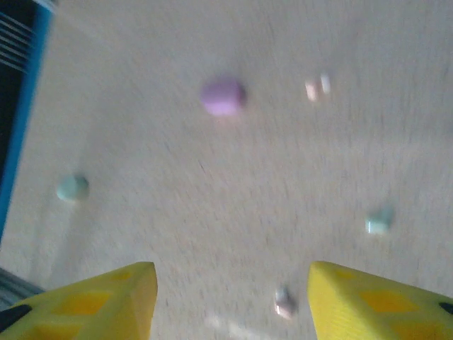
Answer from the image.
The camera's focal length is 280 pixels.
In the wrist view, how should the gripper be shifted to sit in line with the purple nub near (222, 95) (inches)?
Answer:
0.4 inches to the left, 0.2 inches up
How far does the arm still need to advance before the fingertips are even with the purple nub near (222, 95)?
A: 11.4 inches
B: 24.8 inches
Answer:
A
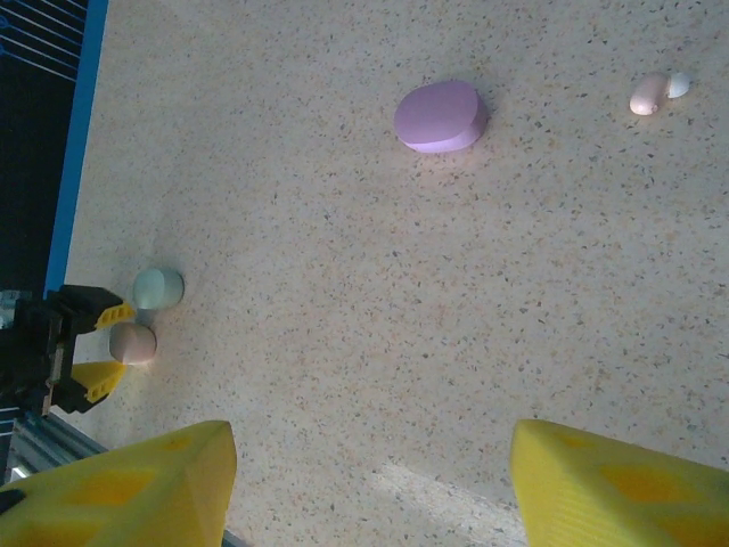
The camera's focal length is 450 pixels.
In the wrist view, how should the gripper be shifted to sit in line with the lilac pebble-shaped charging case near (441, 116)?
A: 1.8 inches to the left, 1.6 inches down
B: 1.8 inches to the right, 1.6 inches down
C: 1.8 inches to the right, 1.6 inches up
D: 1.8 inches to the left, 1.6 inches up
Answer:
C
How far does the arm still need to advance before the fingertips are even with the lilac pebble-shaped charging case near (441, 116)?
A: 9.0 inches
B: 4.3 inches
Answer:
A
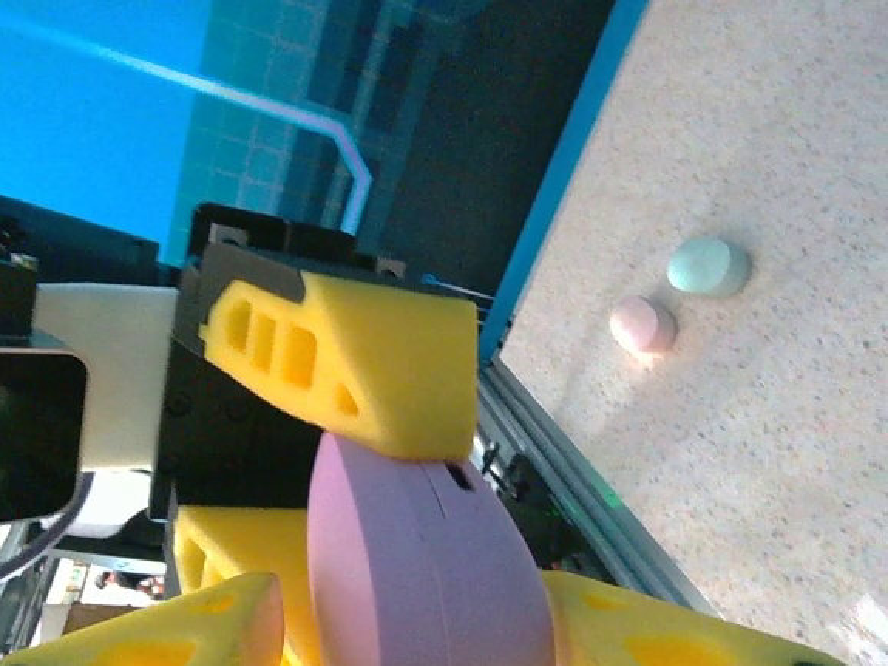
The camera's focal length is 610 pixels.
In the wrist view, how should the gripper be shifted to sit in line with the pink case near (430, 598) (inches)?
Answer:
0.1 inches to the right, 0.6 inches up
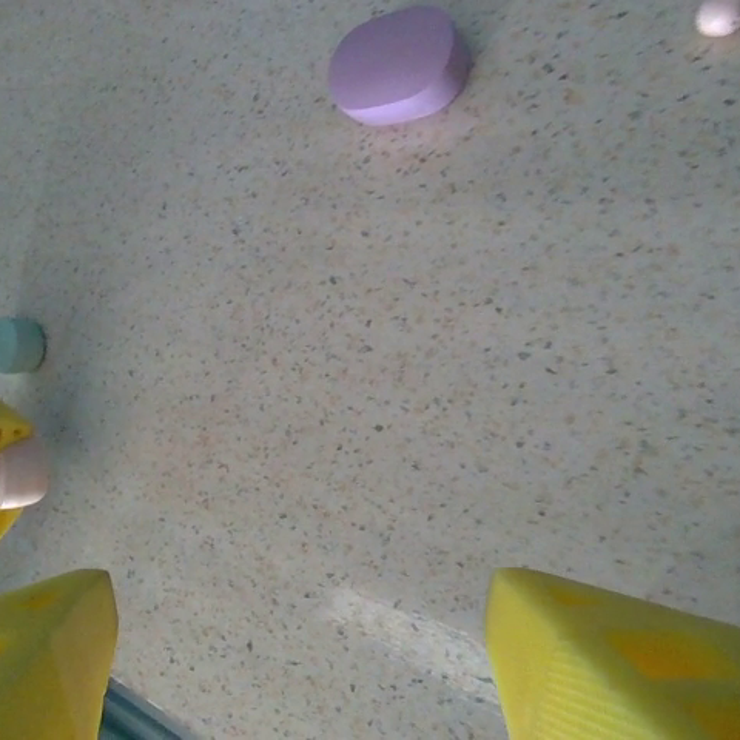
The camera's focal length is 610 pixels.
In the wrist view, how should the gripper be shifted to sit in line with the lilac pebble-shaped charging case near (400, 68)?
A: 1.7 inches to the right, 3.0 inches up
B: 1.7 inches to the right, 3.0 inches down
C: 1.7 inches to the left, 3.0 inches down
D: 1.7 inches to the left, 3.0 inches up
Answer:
A
